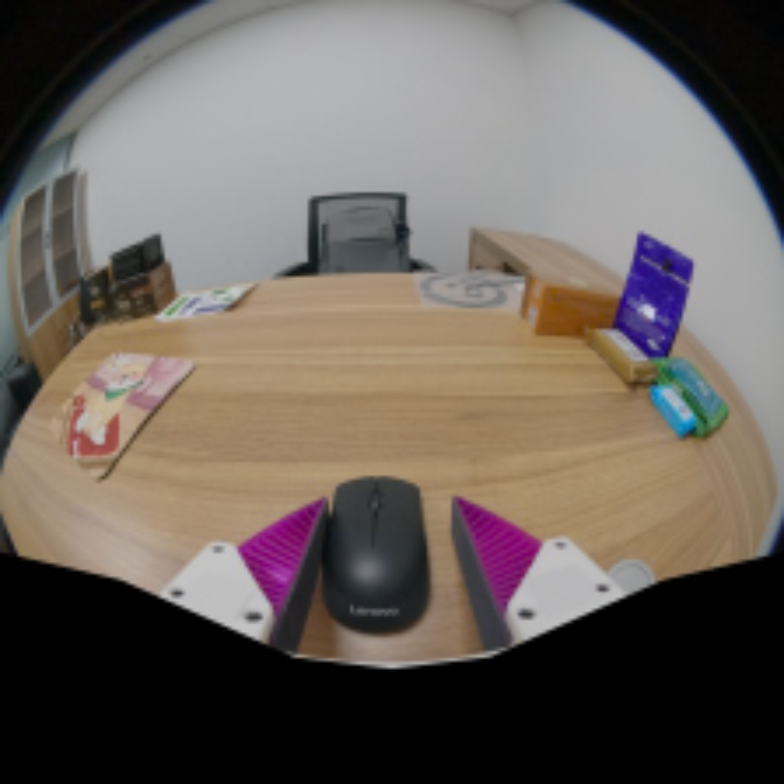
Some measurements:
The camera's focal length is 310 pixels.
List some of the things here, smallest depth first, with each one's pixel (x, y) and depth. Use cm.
- black computer mouse: [376, 575]; 12.4 cm
- brown box: [614, 348]; 33.5 cm
- brown box: [547, 306]; 37.6 cm
- black office chair: [348, 232]; 106.8 cm

